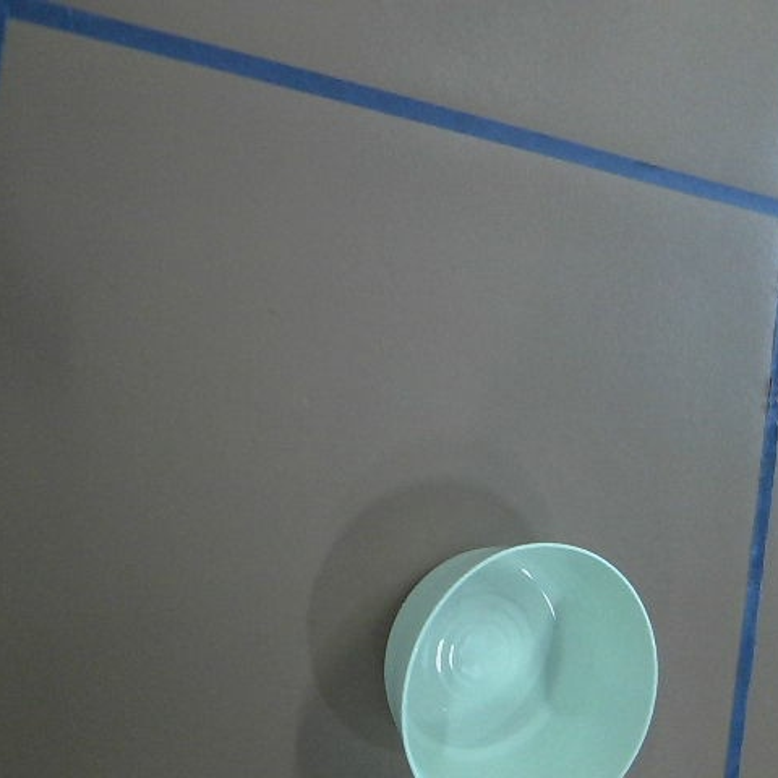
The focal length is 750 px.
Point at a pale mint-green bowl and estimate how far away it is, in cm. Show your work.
Pixel: (521, 649)
Opposite edges: (386, 660), (655, 660)
Span in pixels = 655 - 386 = 269 px
Real span ≈ 11.9 cm
Distance from the camera = focal length × real span / span in pixels = 750 × 11.9 / 269 = 33.2 cm
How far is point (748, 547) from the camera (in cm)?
39.7
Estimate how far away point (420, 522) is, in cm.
33.7
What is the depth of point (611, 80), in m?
0.370
